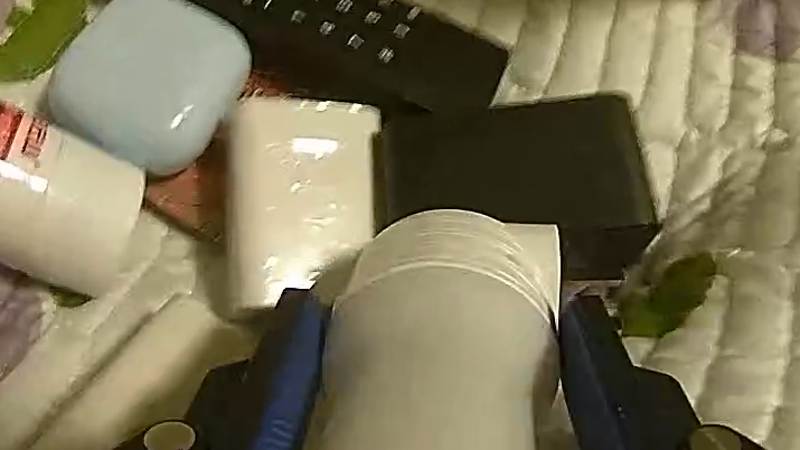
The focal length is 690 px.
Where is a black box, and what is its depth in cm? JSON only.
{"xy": [515, 174], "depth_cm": 16.4}
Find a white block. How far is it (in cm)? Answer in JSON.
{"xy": [291, 202], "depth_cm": 16.0}
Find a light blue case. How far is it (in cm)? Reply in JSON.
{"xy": [146, 95], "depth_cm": 16.4}
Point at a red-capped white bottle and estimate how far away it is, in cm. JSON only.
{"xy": [18, 180], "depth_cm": 13.0}
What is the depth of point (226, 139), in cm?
16.6
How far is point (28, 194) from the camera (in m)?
0.13
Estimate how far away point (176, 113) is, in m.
0.17
